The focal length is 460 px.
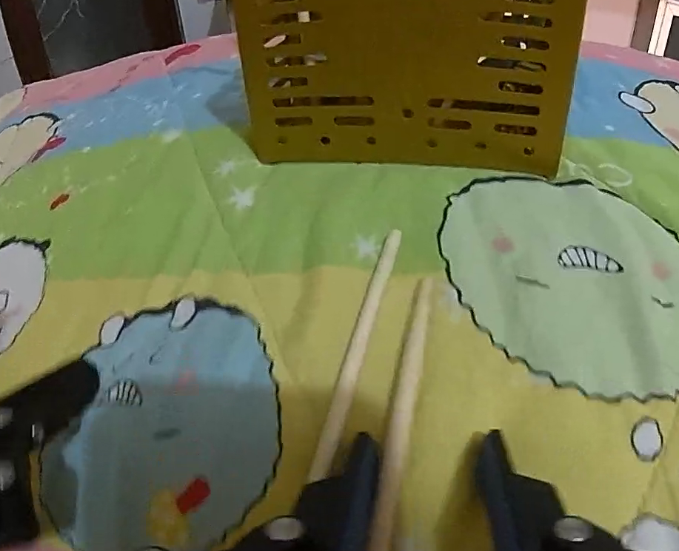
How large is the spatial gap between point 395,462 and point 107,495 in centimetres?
8.9

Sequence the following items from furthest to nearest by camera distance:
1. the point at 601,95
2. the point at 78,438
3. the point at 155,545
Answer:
the point at 601,95 → the point at 78,438 → the point at 155,545

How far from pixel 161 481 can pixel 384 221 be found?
4.87 inches

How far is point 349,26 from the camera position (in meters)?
0.174

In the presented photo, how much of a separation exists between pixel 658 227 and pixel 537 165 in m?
0.064

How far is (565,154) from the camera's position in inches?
8.05

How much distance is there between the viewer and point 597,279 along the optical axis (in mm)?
145

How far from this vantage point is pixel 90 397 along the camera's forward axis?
140 mm

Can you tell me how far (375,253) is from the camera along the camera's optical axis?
167 millimetres

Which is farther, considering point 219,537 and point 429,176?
point 429,176

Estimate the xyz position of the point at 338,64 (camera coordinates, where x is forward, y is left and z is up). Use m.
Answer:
(0.187, 0.004, 0.093)

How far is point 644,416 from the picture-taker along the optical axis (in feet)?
0.354

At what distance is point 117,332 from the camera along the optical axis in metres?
0.162

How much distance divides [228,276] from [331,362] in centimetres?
5.9

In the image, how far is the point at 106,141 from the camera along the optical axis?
0.925 feet

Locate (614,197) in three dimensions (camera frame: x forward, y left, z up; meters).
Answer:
(0.176, -0.121, 0.038)

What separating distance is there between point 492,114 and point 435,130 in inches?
1.06

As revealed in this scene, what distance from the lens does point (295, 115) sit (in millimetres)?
209

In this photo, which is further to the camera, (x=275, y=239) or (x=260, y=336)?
(x=275, y=239)

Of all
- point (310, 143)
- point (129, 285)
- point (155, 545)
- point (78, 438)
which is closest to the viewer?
point (155, 545)

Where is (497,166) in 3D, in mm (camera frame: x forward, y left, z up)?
(201, -72, 53)

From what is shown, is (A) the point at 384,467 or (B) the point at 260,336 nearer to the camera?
(A) the point at 384,467

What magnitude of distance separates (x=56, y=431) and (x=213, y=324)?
0.067 metres
